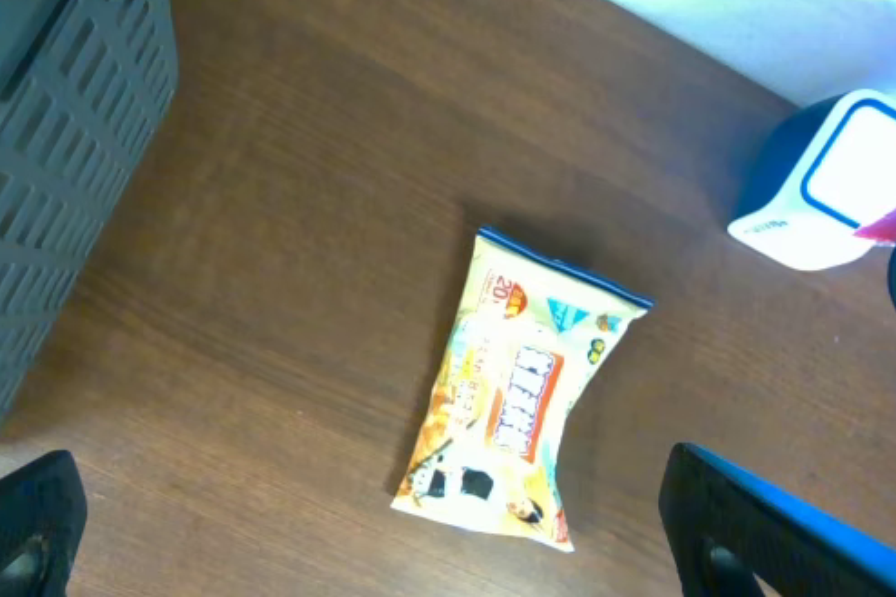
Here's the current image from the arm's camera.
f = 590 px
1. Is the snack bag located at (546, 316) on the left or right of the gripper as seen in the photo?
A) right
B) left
A) right
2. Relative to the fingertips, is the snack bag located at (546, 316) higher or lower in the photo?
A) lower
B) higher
B) higher
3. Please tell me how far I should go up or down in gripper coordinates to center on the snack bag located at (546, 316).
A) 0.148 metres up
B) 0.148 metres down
B) 0.148 metres down
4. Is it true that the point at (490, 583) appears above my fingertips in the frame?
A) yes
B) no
B) no
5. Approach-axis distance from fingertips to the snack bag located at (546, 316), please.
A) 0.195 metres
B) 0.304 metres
B) 0.304 metres
